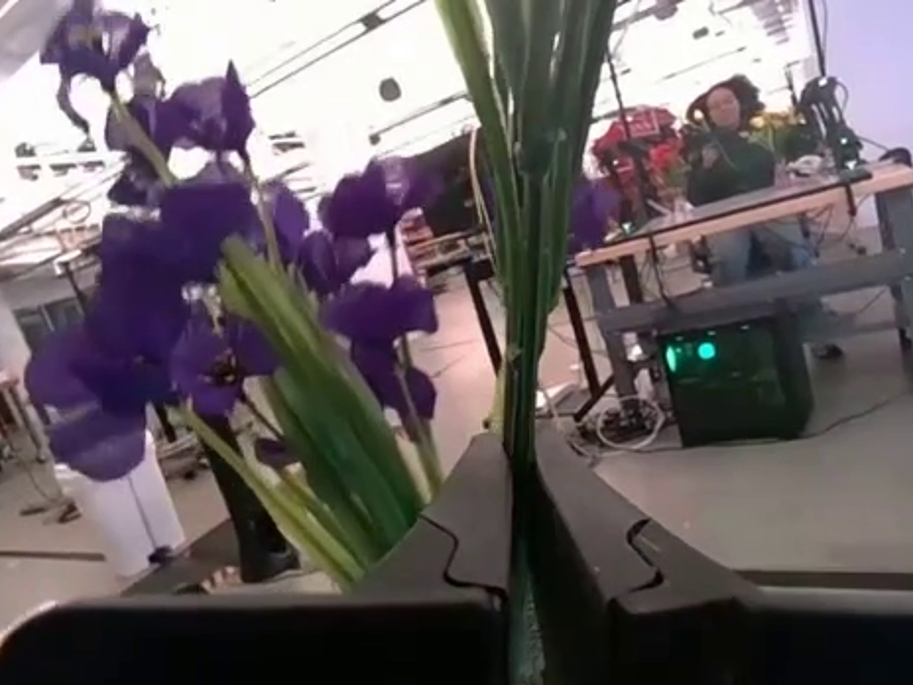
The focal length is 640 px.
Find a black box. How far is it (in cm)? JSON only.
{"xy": [734, 361], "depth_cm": 236.7}
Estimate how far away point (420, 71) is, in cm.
392.9
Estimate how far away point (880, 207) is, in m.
2.343
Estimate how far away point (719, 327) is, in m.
2.354
